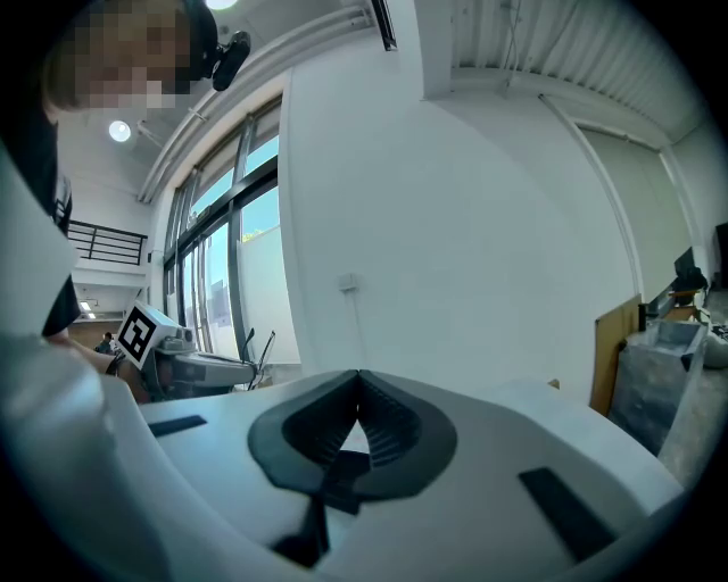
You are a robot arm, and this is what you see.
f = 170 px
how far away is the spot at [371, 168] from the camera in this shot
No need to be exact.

0.87 metres.

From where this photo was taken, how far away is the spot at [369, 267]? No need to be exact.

0.84 metres.

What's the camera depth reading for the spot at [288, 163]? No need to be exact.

1.03 metres.

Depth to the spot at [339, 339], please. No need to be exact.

0.86 metres.

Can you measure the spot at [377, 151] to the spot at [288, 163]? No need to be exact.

0.66 metres.

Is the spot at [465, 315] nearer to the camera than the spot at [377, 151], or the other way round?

The spot at [465, 315].

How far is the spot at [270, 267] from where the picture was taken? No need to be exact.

1.41 metres.

